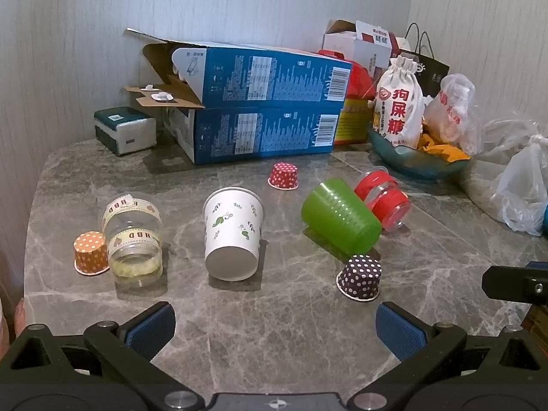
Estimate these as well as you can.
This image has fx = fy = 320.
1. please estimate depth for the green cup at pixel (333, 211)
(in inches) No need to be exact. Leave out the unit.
14
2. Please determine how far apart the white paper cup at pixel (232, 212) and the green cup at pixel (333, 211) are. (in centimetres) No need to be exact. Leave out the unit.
12
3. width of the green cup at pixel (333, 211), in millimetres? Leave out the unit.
62
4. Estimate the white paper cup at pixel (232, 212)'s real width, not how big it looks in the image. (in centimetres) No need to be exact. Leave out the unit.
5
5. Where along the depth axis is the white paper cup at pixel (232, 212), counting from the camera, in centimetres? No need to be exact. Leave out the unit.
31
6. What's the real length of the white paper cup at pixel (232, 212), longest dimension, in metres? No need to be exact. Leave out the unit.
0.10
